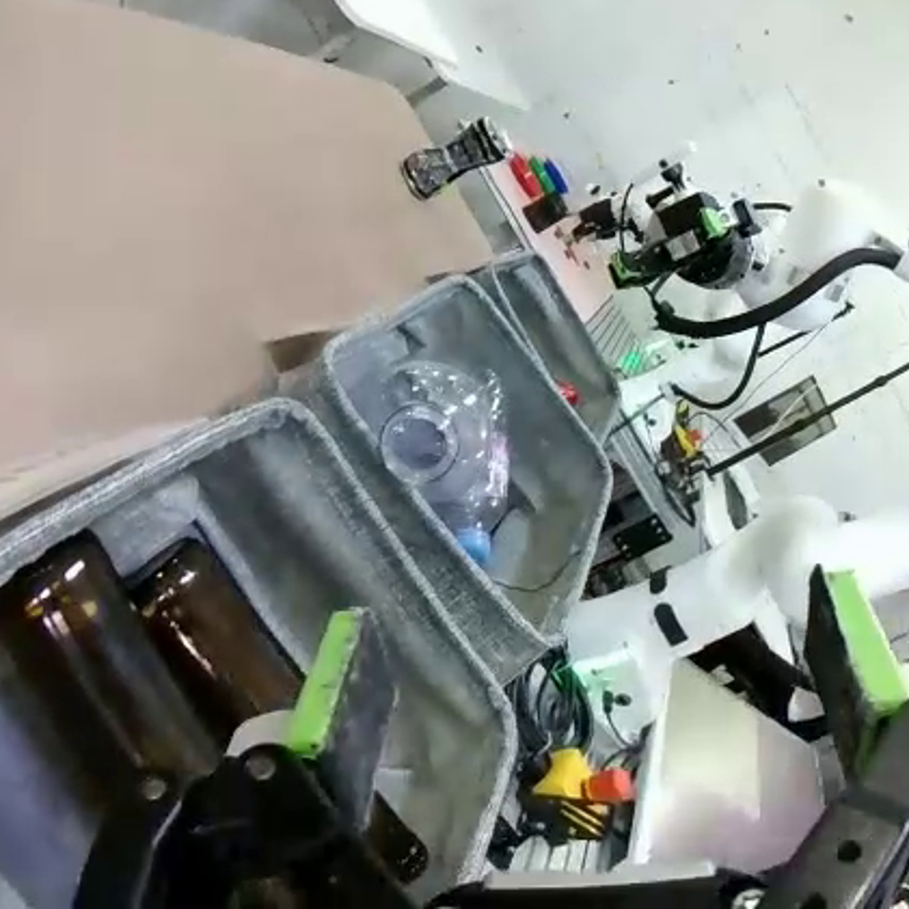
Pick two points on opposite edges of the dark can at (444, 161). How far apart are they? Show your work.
Physical size: about 13.0 cm
Edge pixels: (407, 181), (503, 131)
Apparent size = sqrt((503 - 407)^2 + (181 - 131)^2) = 108 px
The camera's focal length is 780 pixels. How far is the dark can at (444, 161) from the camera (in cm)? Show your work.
Depth = focal length * physical size / apparent size = 780 * 13.0 / 108 = 93.9 cm
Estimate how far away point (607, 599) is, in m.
1.002
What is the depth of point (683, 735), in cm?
105.1
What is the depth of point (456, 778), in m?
0.386
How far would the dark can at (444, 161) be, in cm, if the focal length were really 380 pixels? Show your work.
Depth = focal length * physical size / apparent size = 380 * 13.0 / 108 = 45.7 cm
